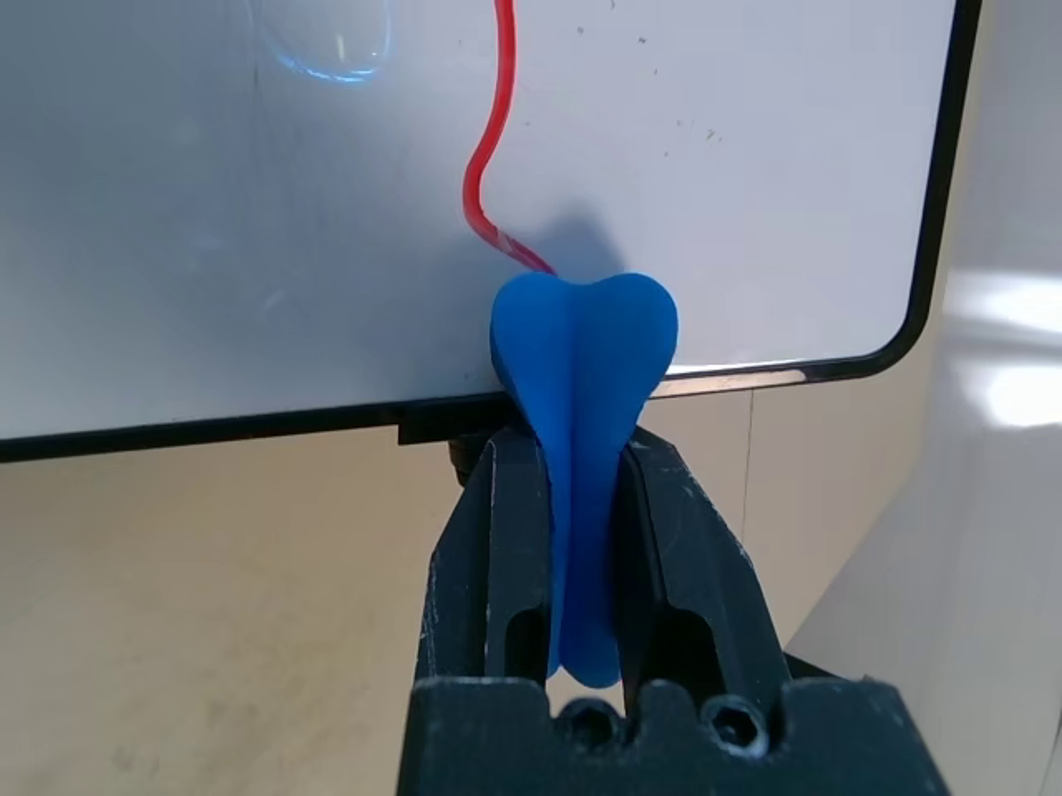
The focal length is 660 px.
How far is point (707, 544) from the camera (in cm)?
8.8
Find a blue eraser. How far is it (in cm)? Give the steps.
Location: (581, 352)
Endpoints: (584, 286), (584, 684)
Apparent span = 684 − 286 = 398 px
Physical span ≈ 6.7 cm
Depth = focal length × physical span ÷ apparent span = 660 × 6.7 ÷ 398 = 11.1 cm
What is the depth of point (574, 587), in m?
0.11
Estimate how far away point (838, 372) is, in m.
0.14
